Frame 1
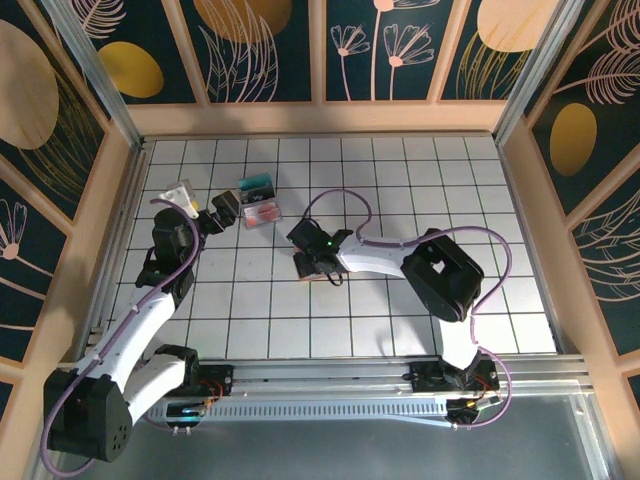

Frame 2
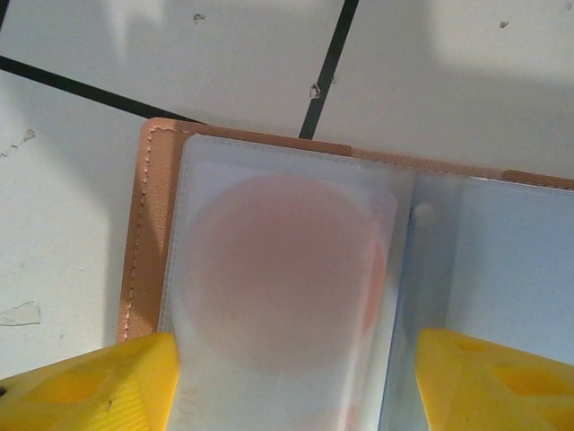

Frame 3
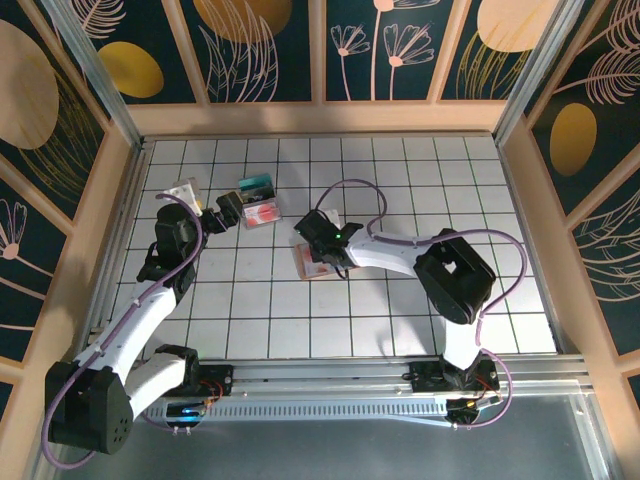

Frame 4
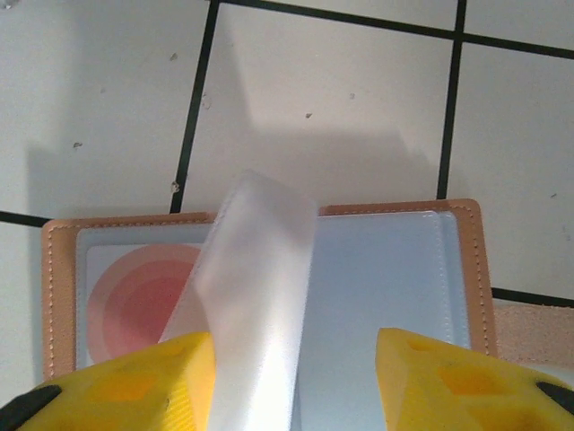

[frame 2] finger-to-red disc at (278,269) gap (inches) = 0.8
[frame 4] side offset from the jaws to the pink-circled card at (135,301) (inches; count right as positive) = -2.2
